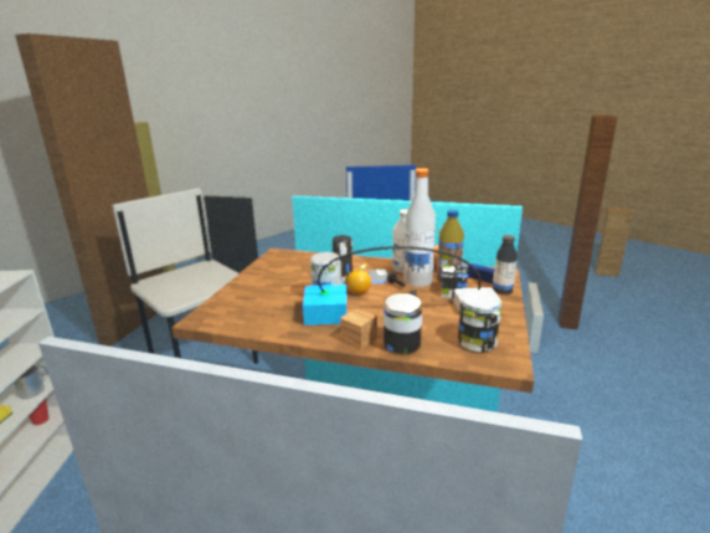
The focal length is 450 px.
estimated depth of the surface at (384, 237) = 160.6 cm
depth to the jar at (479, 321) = 87.6 cm
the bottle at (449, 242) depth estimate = 115.8 cm
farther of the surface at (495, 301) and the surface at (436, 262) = The surface at (436, 262)
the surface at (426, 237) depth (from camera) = 114.0 cm
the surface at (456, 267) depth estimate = 114.8 cm
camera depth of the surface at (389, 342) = 90.4 cm
